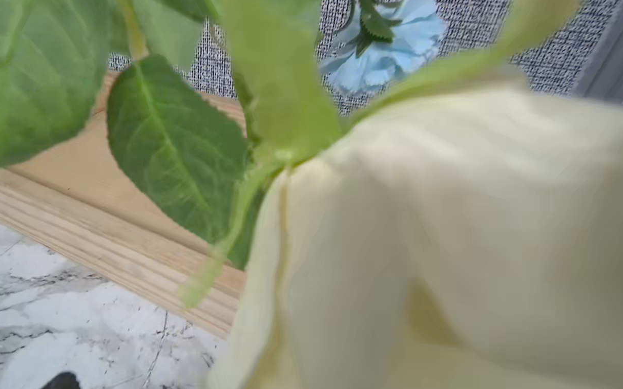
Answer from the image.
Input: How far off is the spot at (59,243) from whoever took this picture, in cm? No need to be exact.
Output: 25 centimetres.
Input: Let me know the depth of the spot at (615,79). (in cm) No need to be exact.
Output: 41 centimetres.
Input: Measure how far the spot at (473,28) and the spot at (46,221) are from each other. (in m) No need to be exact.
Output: 0.48 metres.
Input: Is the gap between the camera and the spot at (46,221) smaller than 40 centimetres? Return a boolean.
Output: True
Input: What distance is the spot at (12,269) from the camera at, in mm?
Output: 235 millimetres.
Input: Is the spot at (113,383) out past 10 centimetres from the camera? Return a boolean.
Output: True
